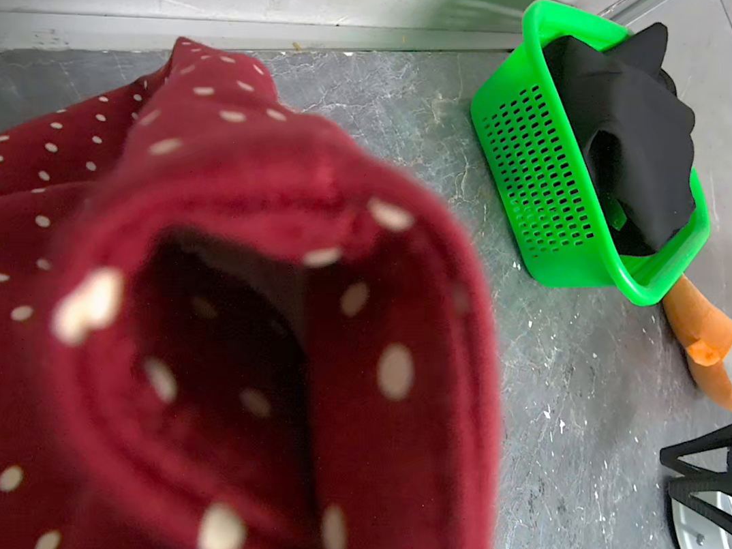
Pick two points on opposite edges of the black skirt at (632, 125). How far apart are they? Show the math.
Real size ≈ 18.8 cm
Opposite edges: (608, 50), (669, 240)
Size in pixels = √((669 - 608)² + (240 - 50)²) = 200 px
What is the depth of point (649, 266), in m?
0.455
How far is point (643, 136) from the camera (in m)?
0.414
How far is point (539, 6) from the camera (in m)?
0.375
